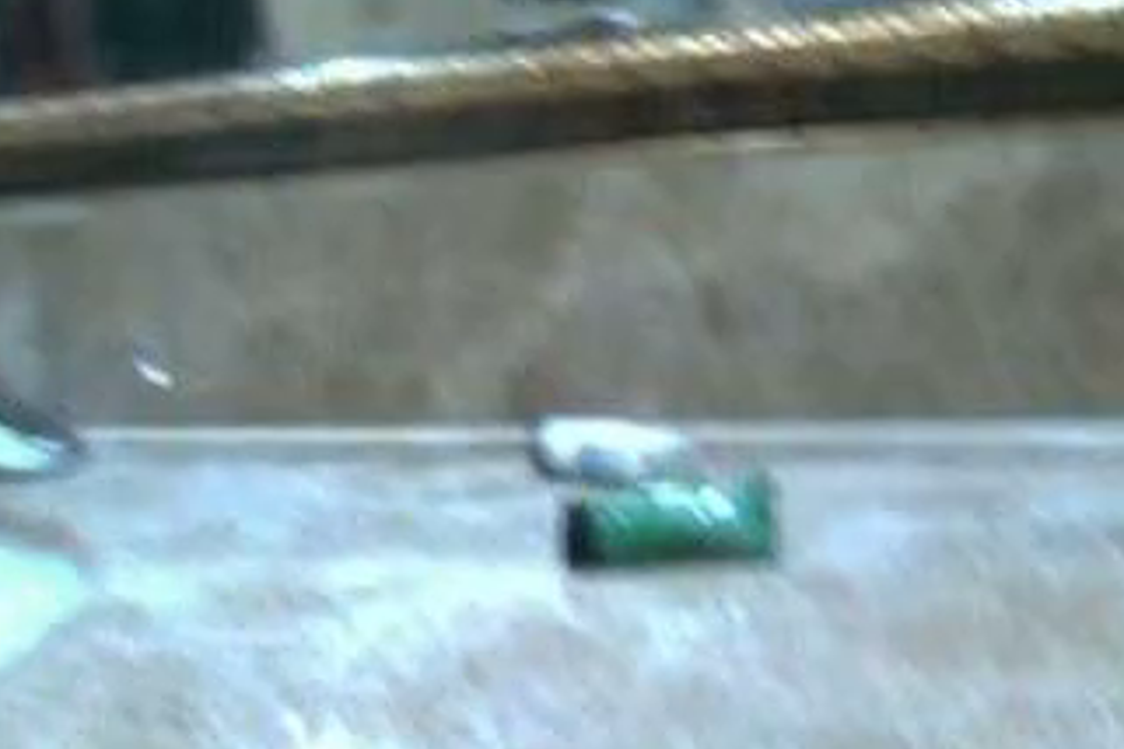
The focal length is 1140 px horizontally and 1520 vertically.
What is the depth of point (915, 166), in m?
0.64
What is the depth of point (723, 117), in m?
0.66
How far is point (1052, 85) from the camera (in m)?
0.61
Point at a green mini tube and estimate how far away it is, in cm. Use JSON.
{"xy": [674, 523], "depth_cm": 53.4}
